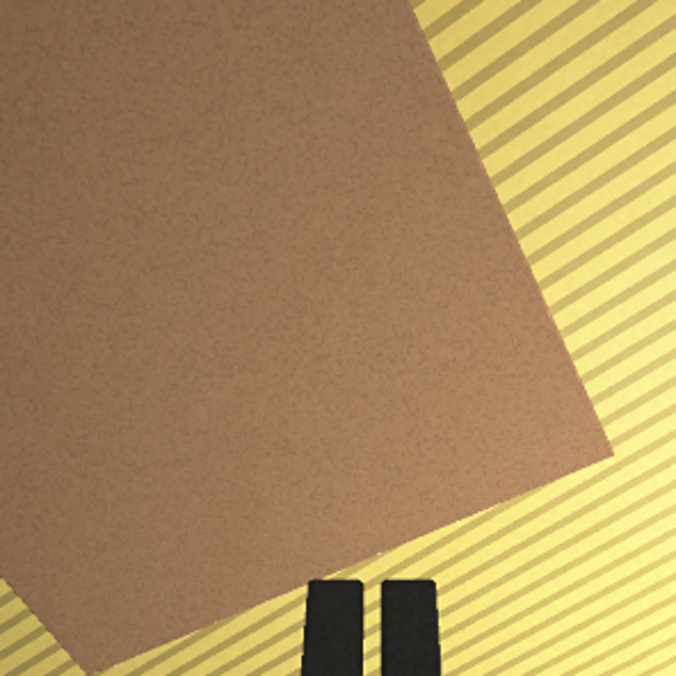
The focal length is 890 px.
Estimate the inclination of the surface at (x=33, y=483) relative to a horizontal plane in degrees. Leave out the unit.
0
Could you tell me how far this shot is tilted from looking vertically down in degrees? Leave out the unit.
25
